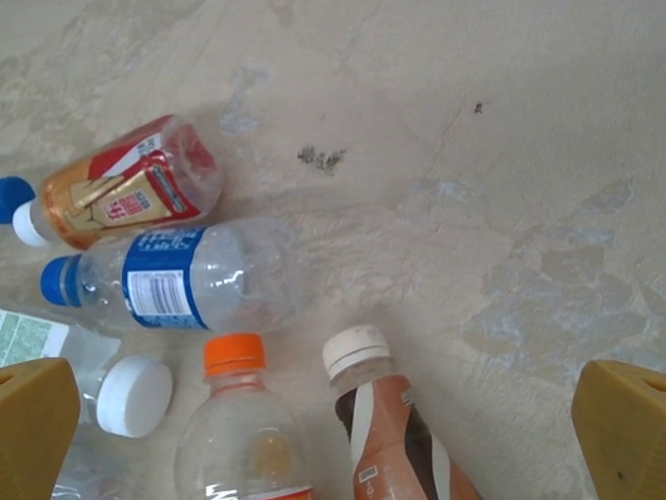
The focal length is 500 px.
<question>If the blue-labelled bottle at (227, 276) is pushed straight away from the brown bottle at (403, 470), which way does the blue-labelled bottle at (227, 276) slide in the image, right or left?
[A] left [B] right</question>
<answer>A</answer>
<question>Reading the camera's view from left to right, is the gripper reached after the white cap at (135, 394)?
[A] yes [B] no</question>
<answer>A</answer>
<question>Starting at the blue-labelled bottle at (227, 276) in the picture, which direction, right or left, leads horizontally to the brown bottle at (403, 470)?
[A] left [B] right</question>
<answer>B</answer>
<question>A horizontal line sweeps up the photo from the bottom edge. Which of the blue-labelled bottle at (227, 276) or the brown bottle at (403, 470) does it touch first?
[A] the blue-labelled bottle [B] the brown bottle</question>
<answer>B</answer>
